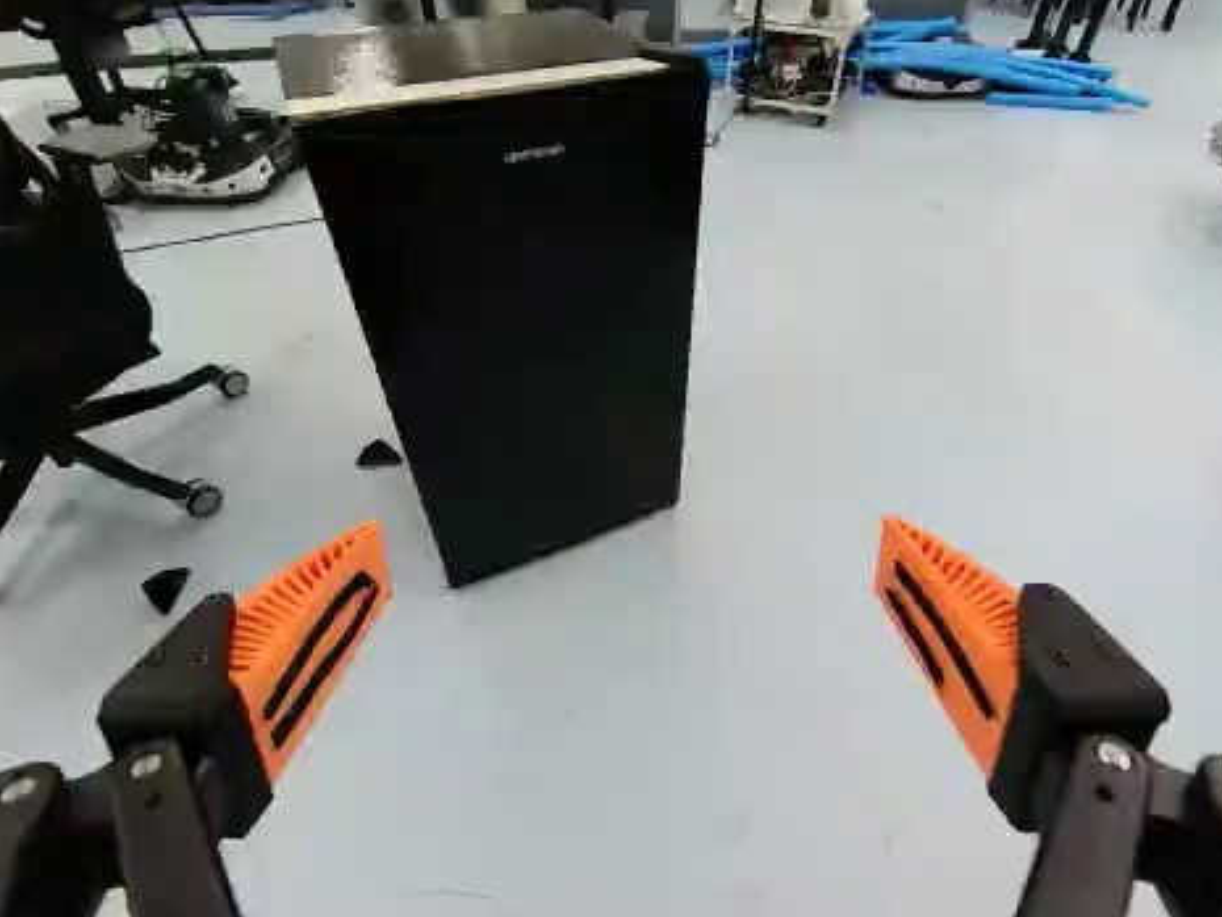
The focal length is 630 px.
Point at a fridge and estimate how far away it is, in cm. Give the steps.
Pixel: (513, 311)
Edges: (357, 316), (700, 199)
Size in pixels = √((700 - 357)² + (316 - 199)²) = 362 px
True size ≈ 44.7 cm
Depth = focal length × true size / size in pixels = 630 × 44.7 / 362 = 77.8 cm
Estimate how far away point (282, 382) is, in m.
1.519
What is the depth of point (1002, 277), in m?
1.896
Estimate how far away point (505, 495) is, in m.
0.989
